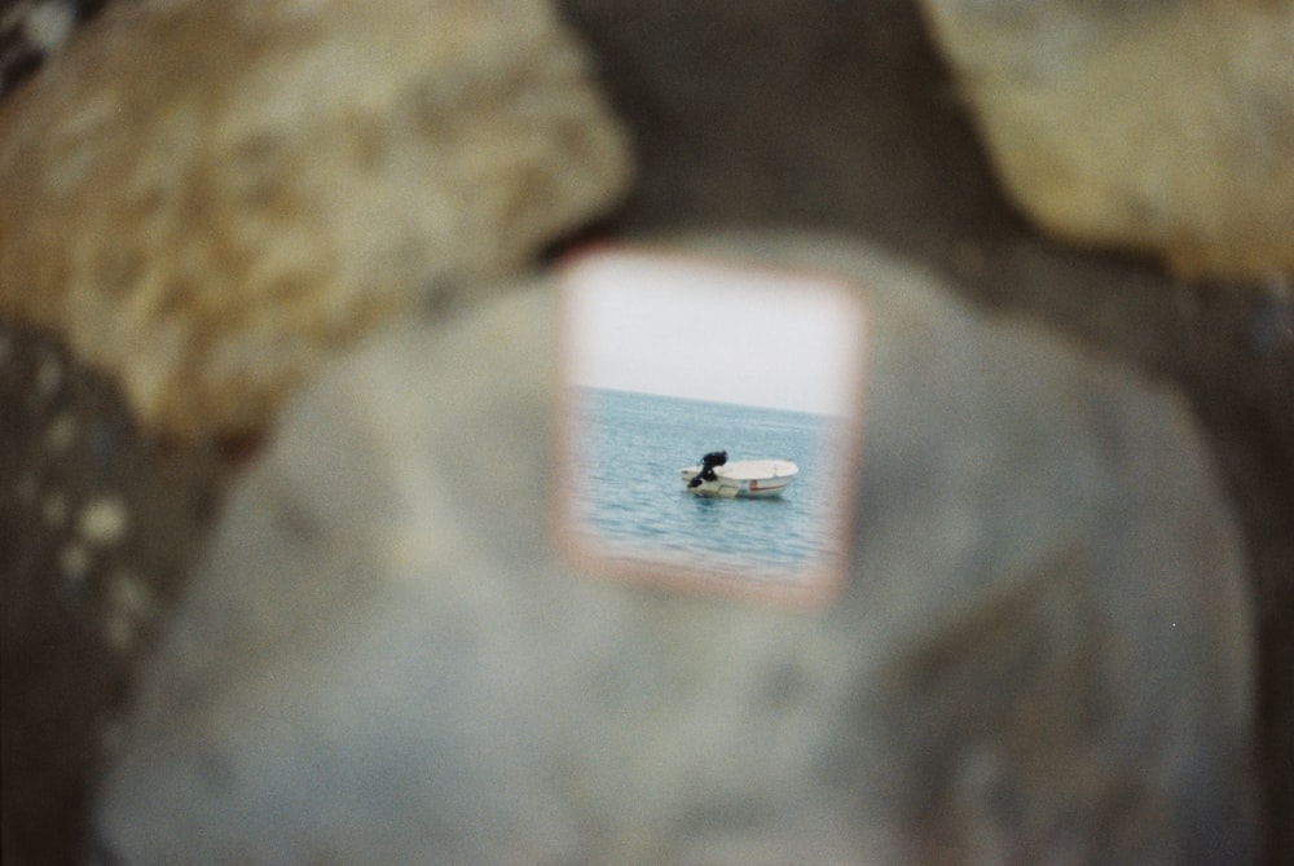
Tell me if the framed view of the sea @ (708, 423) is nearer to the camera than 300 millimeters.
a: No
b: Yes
a
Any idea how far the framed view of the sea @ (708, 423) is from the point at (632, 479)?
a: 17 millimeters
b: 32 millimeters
b
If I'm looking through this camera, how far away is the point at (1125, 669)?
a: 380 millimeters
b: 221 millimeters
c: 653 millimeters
c
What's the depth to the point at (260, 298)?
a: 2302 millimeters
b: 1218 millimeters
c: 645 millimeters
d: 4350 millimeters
c
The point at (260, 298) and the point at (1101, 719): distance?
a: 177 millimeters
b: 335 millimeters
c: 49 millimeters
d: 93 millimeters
b
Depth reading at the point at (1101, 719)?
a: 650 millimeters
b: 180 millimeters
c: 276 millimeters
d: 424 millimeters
a
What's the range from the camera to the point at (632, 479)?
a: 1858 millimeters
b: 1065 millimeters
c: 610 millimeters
c
